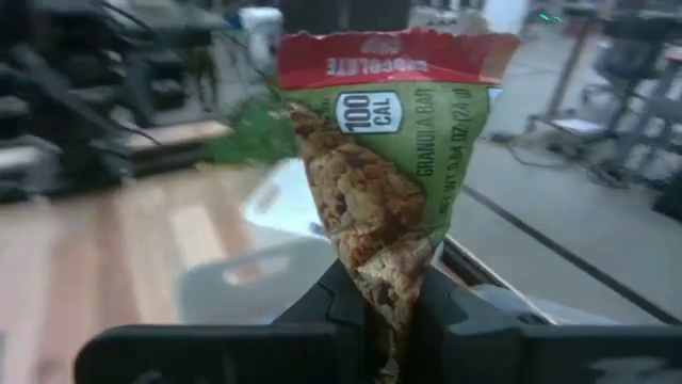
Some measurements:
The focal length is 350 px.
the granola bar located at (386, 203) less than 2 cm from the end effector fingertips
No
